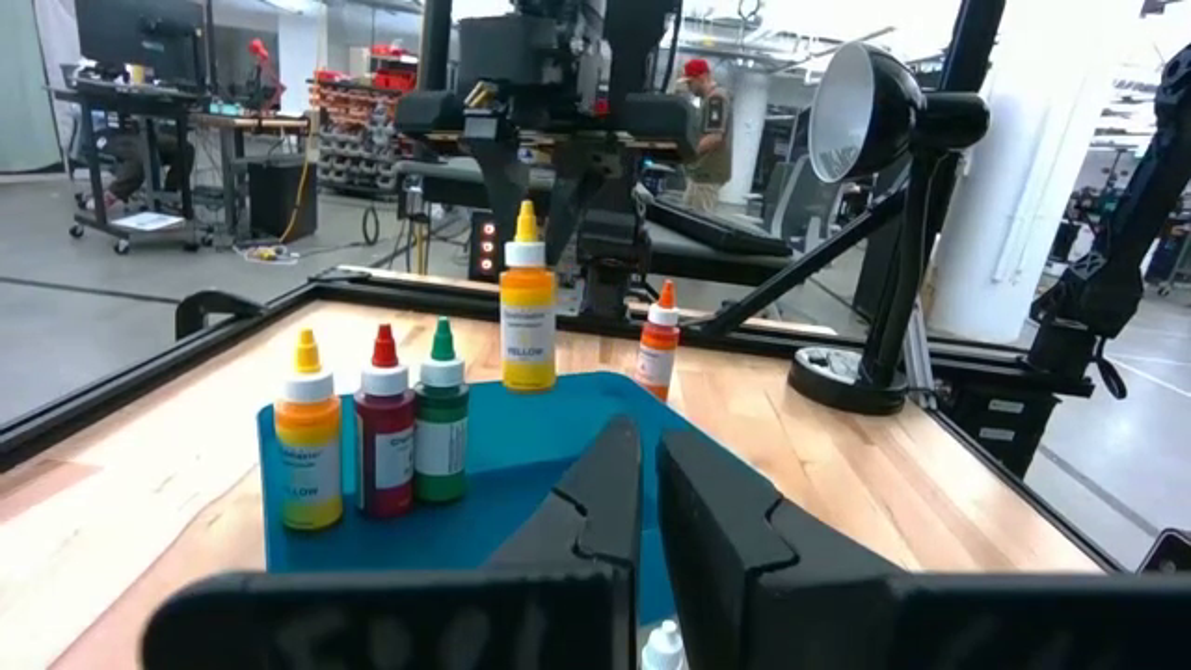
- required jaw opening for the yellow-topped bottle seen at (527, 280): 3 centimetres.
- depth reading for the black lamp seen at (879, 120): 59 centimetres.
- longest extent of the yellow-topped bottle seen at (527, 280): 13 centimetres.
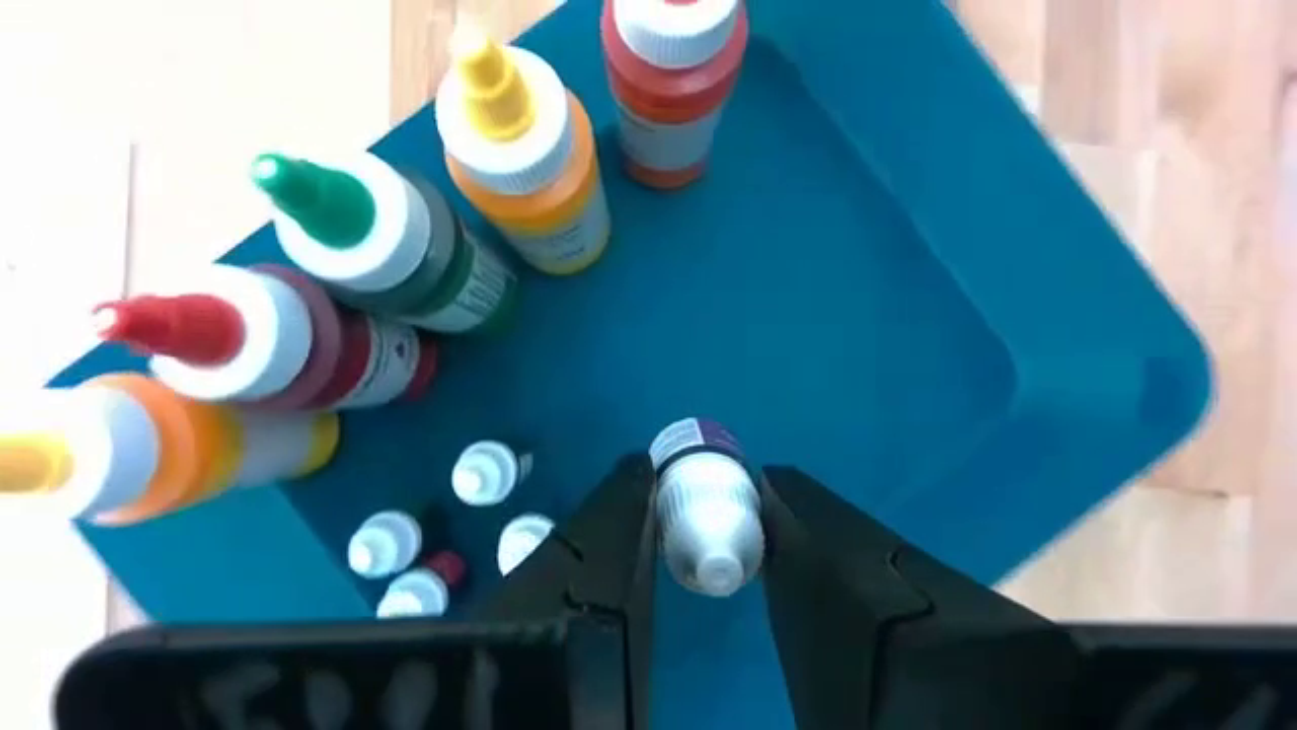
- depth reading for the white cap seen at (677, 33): 14 centimetres.
